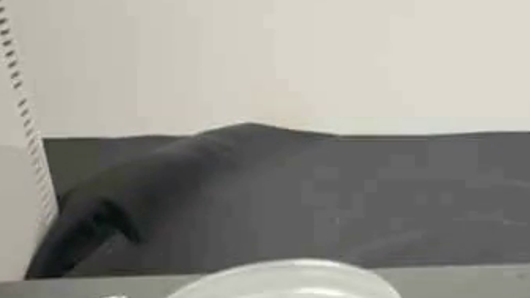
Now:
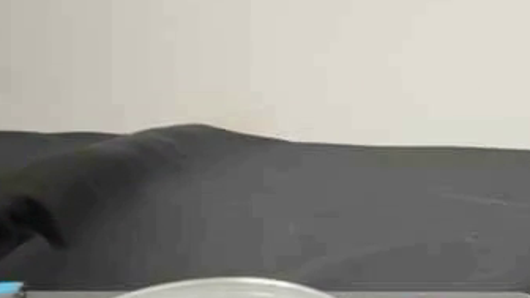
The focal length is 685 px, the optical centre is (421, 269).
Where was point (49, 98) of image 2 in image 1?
[114, 104]
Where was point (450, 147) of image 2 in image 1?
[489, 131]
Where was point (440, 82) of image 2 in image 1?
[477, 69]
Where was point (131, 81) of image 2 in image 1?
[188, 84]
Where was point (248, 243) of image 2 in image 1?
[301, 233]
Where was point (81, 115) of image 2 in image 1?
[143, 119]
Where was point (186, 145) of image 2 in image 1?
[241, 143]
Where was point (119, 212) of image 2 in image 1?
[184, 208]
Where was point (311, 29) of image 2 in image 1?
[352, 25]
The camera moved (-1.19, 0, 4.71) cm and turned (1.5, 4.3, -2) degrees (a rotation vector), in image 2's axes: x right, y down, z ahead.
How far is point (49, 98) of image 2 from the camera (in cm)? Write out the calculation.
Match in image 1: (114, 104)
Lens distortion: too large to triangulate
Depth by eye ≈ 105.5 cm
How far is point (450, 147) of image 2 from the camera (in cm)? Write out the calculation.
Match in image 1: (489, 131)
Lens distortion: small
Corrected for the turn = (489, 131) rotated by (-1.5, -4.3, 2) degrees = (442, 152)
Shift in x = 442 - 450 = -8 px, too small to triangulate
Depth by eye ≈ 105.9 cm
